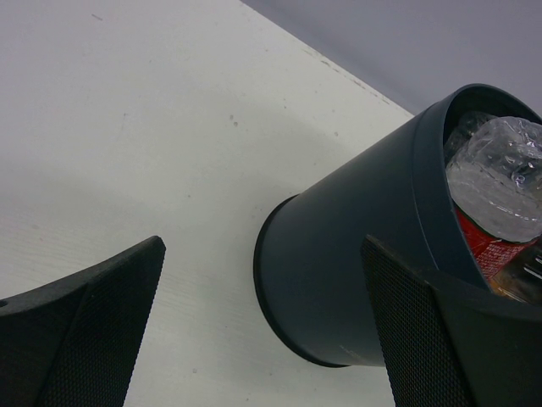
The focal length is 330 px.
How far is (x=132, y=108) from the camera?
396mm

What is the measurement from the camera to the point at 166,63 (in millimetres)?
441

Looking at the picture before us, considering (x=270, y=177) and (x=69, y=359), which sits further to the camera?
(x=270, y=177)

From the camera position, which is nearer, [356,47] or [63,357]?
[63,357]

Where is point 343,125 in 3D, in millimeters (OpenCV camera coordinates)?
(115, -137, 565)

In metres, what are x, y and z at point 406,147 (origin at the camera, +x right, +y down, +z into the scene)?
(0.089, -0.040, 0.226)

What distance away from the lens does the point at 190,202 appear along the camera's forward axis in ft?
1.282

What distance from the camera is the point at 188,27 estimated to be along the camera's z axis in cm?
47.9

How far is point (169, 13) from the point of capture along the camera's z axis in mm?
472

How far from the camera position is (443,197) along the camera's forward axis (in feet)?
0.626

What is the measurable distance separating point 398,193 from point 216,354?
25.4 centimetres

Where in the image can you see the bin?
[356,255]

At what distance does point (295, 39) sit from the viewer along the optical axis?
1.916ft

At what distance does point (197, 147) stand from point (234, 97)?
105 millimetres

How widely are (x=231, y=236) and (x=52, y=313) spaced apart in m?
0.314

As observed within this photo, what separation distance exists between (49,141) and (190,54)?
224 mm

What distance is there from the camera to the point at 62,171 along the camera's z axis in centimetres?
33.8

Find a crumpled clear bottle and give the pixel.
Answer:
[500, 178]
